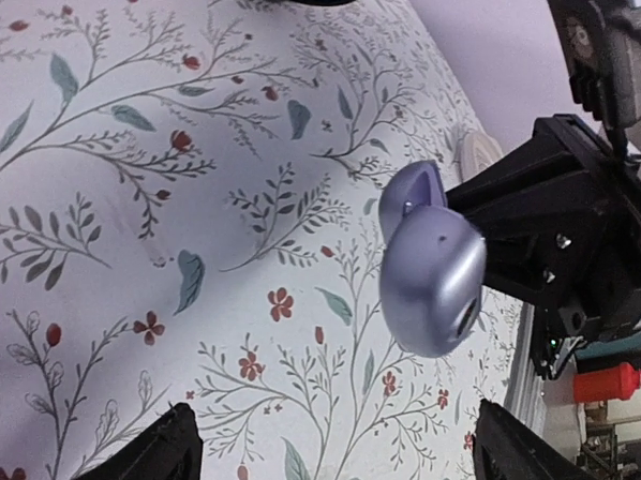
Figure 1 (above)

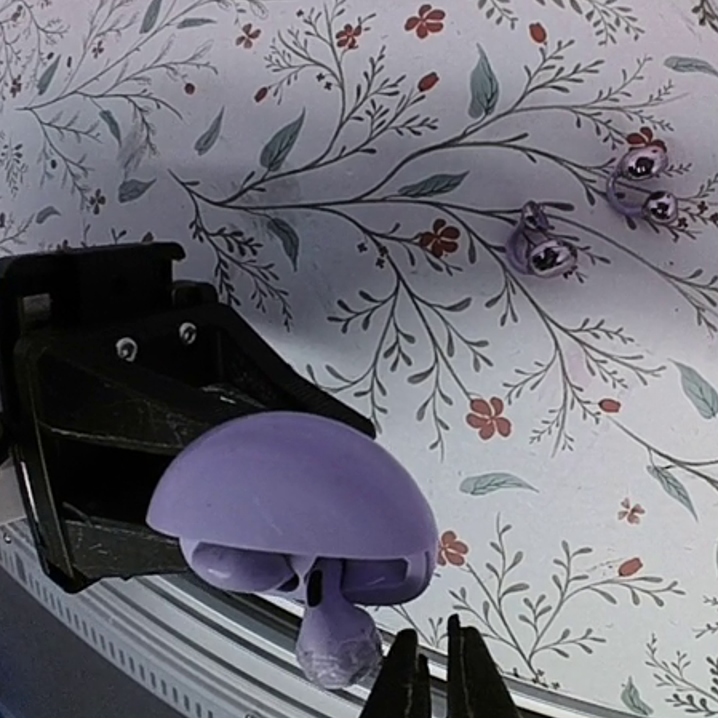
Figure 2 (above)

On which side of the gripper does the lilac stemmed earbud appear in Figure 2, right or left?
Right.

